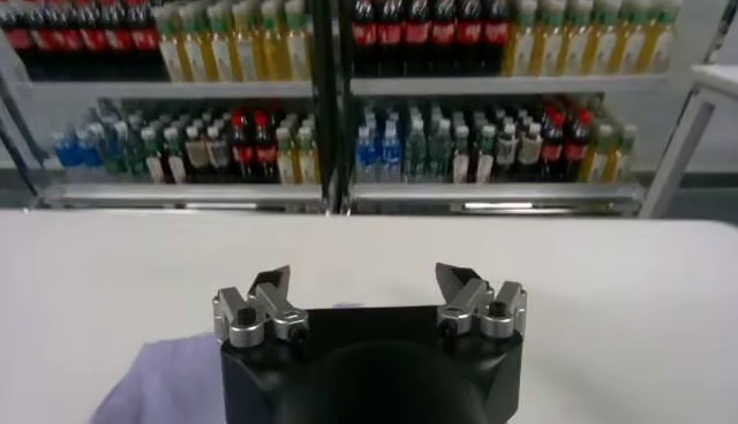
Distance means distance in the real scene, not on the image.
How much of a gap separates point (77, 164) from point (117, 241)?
1153 mm

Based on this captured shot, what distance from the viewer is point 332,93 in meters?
1.03

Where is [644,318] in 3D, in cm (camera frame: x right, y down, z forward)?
(19.2, 7.2, 26.9)

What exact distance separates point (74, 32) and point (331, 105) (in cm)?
74.0

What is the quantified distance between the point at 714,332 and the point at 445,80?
0.91m

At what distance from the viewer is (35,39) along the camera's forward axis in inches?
41.87

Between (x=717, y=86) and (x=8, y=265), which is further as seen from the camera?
(x=717, y=86)

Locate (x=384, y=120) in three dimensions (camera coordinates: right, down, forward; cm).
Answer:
(3.8, -31.9, 127.2)

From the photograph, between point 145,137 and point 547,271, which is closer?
point 547,271

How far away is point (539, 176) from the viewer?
47.88 inches

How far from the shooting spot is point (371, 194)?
1193mm

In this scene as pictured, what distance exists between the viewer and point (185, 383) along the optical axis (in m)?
0.23

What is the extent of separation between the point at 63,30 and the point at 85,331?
46.36 inches

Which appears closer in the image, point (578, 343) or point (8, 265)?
point (578, 343)

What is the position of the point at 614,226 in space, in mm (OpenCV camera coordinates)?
(227, 9, 358)

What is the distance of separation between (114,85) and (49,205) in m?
0.50

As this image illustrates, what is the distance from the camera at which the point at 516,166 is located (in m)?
1.22

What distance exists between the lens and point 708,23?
0.94 metres

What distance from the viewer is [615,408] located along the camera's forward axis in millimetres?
216

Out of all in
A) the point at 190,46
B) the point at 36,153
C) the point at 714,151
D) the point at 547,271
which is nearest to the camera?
the point at 547,271

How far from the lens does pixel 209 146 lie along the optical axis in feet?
3.90

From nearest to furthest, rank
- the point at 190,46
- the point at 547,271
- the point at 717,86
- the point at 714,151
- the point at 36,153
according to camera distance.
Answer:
1. the point at 547,271
2. the point at 717,86
3. the point at 190,46
4. the point at 36,153
5. the point at 714,151

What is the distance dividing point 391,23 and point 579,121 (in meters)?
0.63
